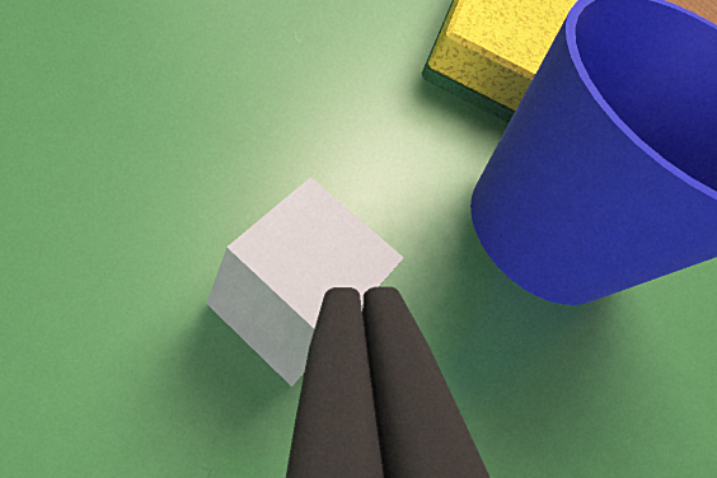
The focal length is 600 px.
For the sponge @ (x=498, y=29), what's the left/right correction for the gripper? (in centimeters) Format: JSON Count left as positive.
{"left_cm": -7}
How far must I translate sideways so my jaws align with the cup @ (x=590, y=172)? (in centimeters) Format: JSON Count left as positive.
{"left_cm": -7}
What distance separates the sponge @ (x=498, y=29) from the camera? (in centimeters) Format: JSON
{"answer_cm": 25}
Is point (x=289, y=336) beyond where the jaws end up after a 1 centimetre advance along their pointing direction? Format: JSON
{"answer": true}
